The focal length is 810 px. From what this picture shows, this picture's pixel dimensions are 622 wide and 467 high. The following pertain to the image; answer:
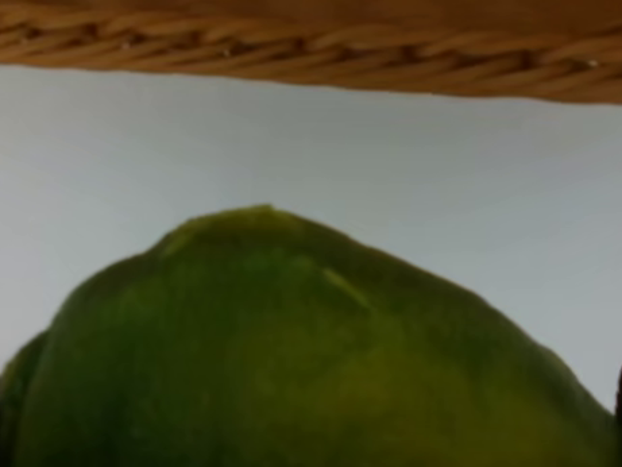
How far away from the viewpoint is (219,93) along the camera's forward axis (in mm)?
263

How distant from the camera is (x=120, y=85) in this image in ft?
0.858

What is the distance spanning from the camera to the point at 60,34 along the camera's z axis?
0.191 metres

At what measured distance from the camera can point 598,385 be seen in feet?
0.925

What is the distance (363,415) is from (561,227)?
20.4cm

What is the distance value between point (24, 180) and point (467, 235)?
14.7 cm

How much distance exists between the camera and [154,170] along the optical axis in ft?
0.872

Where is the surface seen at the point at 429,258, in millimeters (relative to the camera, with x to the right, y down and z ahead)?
(40, 8, 273)

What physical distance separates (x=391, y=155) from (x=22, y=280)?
129 mm

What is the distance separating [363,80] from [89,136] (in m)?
0.108

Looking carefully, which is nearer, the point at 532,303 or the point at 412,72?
the point at 412,72

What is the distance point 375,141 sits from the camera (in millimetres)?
267

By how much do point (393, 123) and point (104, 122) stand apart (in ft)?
0.309

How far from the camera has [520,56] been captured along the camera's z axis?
0.654ft

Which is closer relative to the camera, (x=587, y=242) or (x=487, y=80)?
(x=487, y=80)

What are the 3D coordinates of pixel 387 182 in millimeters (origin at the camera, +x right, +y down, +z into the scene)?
(26, -17, 269)

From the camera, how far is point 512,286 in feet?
0.906

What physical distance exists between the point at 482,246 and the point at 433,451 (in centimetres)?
19.3

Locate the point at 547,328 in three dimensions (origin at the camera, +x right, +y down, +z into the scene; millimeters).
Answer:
(80, 32, 279)

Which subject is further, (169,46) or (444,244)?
(444,244)

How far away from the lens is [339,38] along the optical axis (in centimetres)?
19.4
